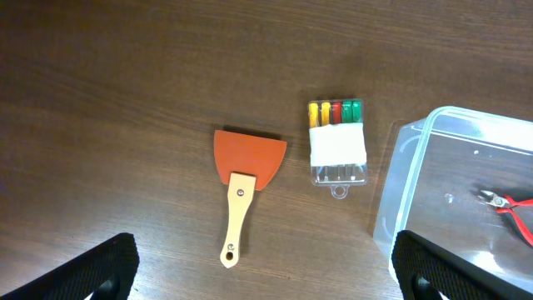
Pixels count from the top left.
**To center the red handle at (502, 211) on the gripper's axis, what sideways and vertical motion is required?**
right by 306mm, then down by 152mm

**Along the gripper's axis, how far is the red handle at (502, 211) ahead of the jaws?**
around 208mm

